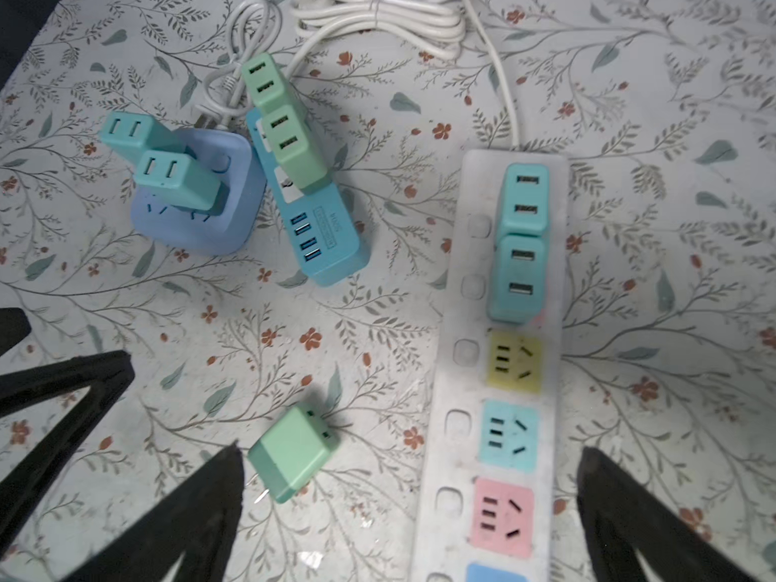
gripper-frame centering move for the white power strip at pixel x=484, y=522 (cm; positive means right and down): +4.5, +12.4
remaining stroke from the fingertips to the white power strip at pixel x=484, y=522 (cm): 5.3
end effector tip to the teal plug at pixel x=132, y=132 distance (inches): 11.5
